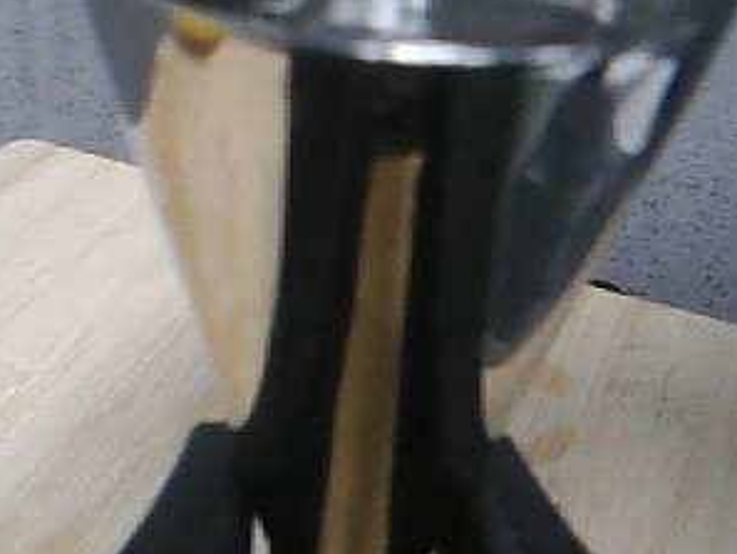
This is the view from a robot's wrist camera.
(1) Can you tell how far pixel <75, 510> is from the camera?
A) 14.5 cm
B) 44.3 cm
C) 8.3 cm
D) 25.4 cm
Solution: D
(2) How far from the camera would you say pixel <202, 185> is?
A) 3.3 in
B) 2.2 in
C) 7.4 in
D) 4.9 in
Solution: A
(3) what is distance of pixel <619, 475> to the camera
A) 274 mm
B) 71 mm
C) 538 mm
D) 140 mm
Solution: A
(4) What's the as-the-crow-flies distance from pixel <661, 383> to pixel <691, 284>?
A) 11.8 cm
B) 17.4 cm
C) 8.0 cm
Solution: C
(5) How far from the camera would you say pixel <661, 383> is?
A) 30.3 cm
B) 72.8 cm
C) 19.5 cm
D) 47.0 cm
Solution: A
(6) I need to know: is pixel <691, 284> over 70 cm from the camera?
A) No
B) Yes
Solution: A
